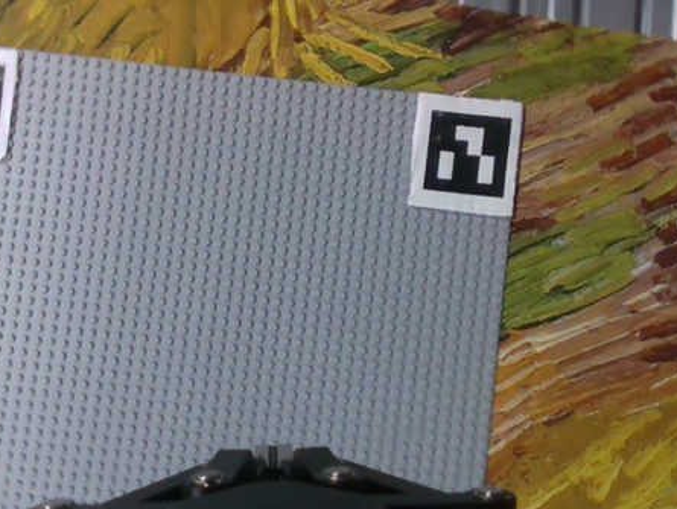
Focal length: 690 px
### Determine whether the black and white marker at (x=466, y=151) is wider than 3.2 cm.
Yep

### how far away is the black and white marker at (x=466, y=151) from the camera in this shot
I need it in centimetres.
Approximately 42.5 cm

